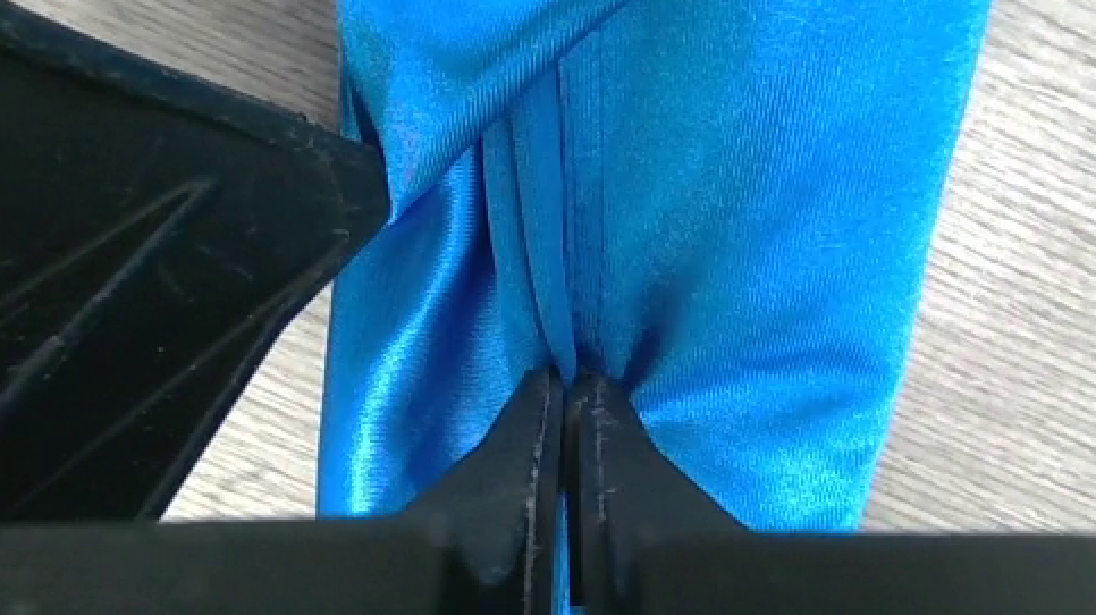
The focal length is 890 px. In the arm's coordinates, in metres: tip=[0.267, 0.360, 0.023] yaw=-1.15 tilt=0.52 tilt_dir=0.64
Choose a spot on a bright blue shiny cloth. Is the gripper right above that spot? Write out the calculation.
Bright blue shiny cloth: at (665, 3)
Going straight down, the gripper lands at: (580, 377)
Error right in the image ≈ 0.012 m
Error up in the image ≈ 0.065 m
Image right, in the arm's axes = (cos(yaw), sin(yaw)) = (cos(-1.15), sin(-1.15)) = (0.408, -0.913)
Image up, in the arm's axes = (-sin(yaw), cos(yaw)) = (0.913, 0.408)
Move = error right × image right + error up × image up = 0.012 × (0.408, -0.913) + 0.065 × (0.913, 0.408) = (0.064, 0.016) m
Goal = tip + move = (0.267, 0.360) + (0.064, 0.016) = (0.331, 0.376) m
Length of the move = √(0.064² + 0.016²) = 0.066 m
Lined up (within 0.02 m)? 0.066 ≥ 0.02, so no
